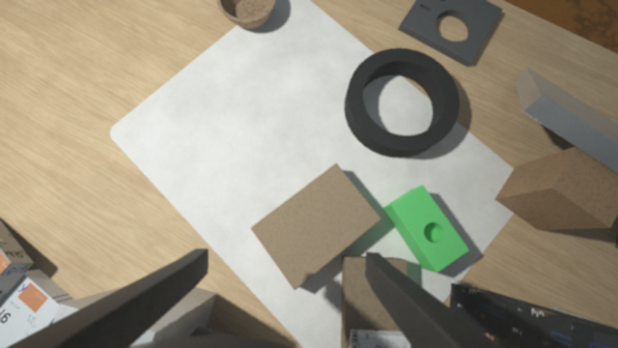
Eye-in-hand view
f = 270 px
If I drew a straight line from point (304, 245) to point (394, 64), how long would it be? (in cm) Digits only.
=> 19
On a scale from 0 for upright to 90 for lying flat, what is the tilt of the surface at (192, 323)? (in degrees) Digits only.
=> 0
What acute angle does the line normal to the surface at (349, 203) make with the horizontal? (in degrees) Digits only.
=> 90
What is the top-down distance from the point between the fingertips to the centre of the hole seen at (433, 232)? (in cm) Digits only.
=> 12
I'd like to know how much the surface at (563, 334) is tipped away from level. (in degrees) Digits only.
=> 90
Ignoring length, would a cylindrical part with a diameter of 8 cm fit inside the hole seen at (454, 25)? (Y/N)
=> N.
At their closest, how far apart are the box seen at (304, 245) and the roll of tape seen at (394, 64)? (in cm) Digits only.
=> 4
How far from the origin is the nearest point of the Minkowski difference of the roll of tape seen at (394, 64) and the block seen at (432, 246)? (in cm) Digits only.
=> 3
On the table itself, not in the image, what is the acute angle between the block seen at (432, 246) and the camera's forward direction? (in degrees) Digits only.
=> 35
